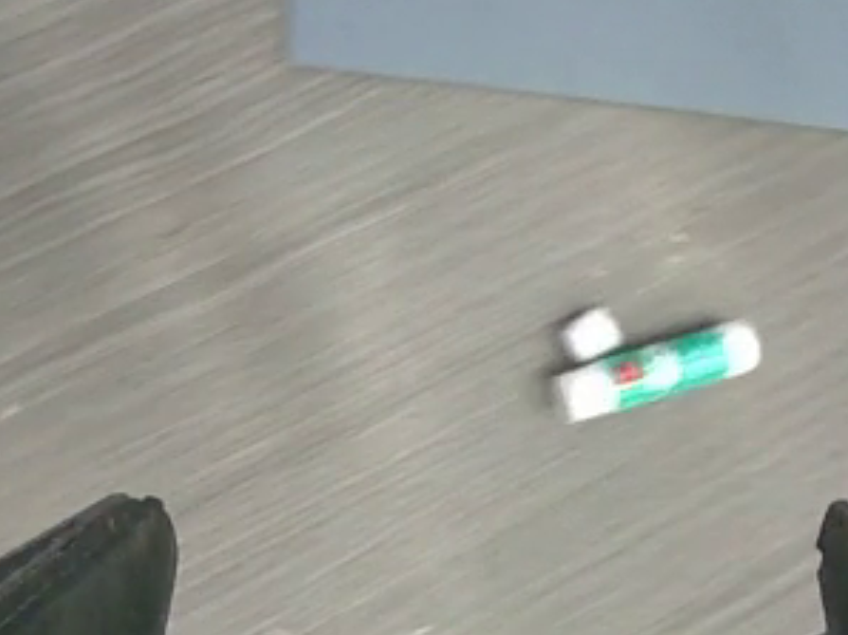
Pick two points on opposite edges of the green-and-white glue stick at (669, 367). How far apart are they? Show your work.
Actual size ~ 7.9 cm
Opposite edges: (557, 398), (758, 343)
Size in the image = sqrt((758 - 557)**2 + (398 - 343)**2) = 208 px
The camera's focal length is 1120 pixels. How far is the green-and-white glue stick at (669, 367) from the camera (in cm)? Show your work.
Distance = focal length * actual size / size in the image = 1120 * 7.9 / 208 = 42.5 cm
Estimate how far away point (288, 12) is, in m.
0.365
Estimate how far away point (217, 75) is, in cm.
36.2
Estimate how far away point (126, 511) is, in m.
0.136
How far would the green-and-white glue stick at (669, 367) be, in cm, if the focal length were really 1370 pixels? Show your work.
Distance = focal length * actual size / size in the image = 1370 * 7.9 / 208 = 52.0 cm
